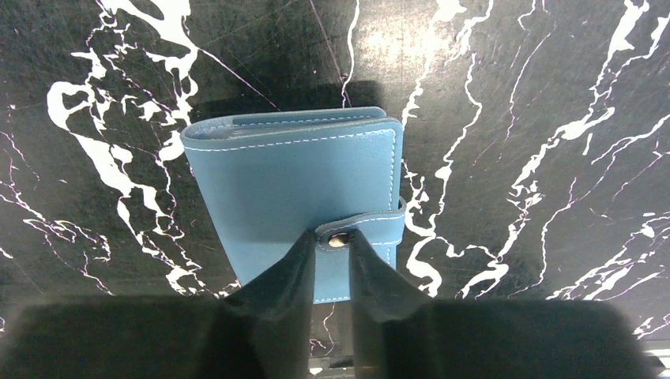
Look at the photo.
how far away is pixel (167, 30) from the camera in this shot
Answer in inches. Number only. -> 4.3
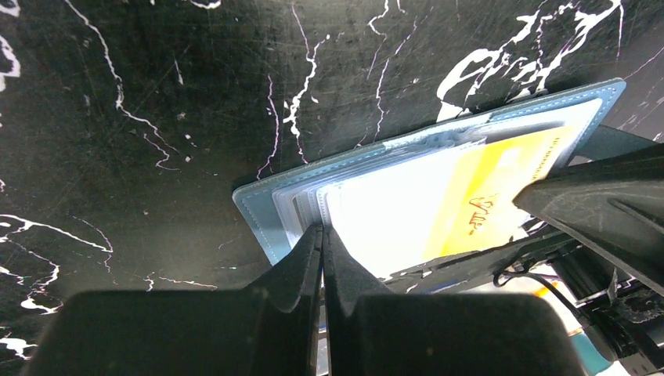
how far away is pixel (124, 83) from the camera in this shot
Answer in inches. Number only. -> 3.0
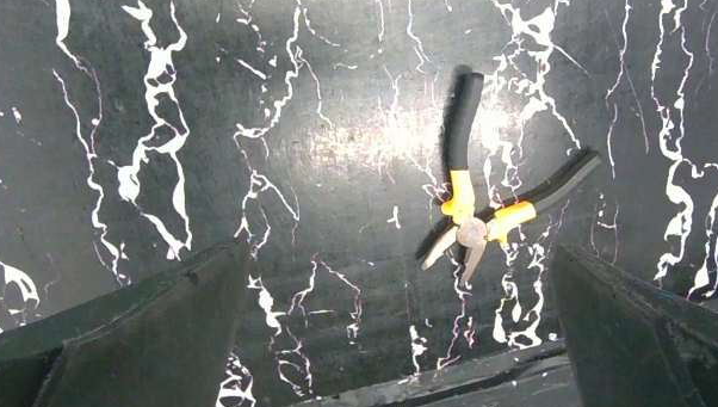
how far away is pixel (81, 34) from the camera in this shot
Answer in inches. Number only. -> 10.9
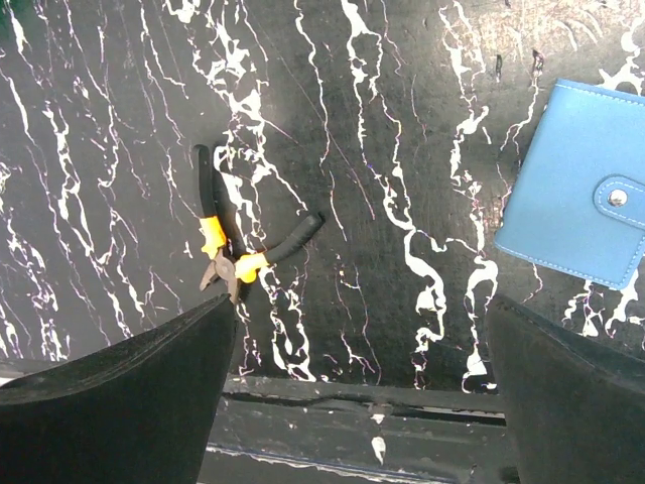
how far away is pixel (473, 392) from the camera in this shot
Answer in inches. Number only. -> 12.8
